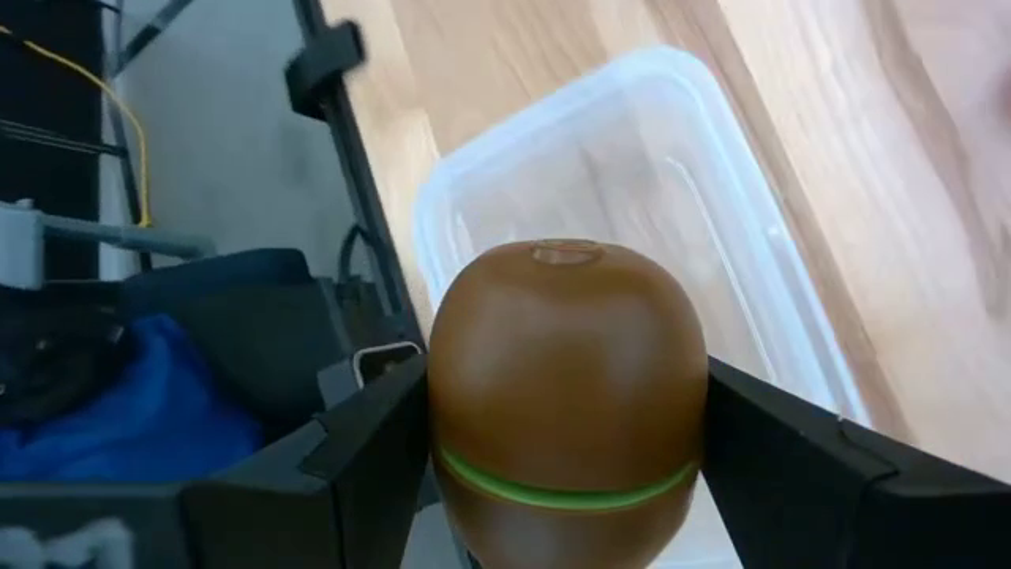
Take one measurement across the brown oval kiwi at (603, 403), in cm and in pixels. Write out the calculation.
Physical size ≈ 4.8 cm
Endpoints: (430, 403), (705, 403)
Apparent size = 705 - 430 = 275 px
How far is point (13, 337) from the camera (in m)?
0.519
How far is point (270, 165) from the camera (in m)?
1.537
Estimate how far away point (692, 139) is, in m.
0.207
